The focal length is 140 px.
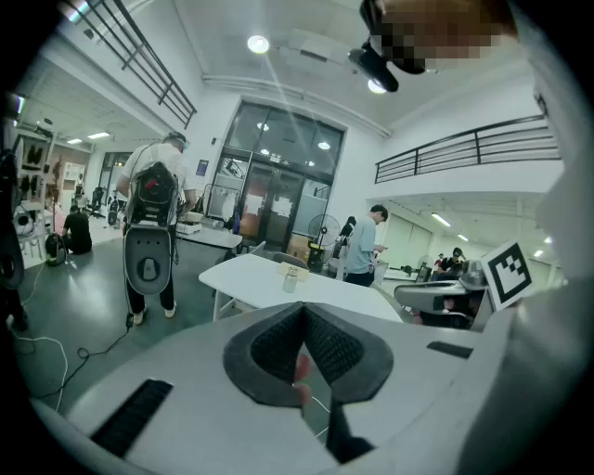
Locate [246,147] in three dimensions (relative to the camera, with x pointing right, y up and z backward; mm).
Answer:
(-1586, 2602, -3604)

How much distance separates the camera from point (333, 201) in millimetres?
4069

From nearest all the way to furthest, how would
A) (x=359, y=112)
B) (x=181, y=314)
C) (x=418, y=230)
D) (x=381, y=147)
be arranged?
(x=181, y=314)
(x=359, y=112)
(x=381, y=147)
(x=418, y=230)

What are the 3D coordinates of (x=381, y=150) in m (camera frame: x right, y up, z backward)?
(2.892, 3.009, -4.094)

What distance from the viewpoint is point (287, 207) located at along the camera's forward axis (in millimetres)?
4127

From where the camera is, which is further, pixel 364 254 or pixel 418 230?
pixel 418 230

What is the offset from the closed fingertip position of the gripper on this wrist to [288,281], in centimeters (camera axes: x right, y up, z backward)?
(-7.4, -20.3, -64.6)

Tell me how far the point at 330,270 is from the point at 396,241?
11.873 ft

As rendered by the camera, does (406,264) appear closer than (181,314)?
No

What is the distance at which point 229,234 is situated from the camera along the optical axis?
1.773 m

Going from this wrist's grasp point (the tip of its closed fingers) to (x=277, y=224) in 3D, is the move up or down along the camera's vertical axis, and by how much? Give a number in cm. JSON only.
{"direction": "up", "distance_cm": 37.4}

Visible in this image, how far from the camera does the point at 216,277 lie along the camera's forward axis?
0.681 meters

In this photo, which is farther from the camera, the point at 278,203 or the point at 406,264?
the point at 406,264

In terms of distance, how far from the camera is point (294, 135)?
384.8 cm

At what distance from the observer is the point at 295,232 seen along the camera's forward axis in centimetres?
430.8

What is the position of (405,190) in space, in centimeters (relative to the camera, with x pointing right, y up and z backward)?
(259.5, 111.5, -290.2)

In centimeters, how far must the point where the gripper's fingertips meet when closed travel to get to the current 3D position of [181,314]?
176.3

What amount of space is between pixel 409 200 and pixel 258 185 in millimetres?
4356

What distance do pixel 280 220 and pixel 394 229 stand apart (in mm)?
4473

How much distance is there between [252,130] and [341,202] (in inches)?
138.59

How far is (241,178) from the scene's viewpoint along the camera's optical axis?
371.4 cm

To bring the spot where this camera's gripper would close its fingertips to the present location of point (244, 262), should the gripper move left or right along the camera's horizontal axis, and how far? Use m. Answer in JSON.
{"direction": "left", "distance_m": 0.423}

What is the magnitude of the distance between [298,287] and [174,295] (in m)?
1.605

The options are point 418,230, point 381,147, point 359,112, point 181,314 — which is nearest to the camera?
point 181,314

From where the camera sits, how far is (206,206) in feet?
11.387

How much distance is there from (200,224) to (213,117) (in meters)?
3.761

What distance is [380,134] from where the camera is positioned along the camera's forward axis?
3.875 metres
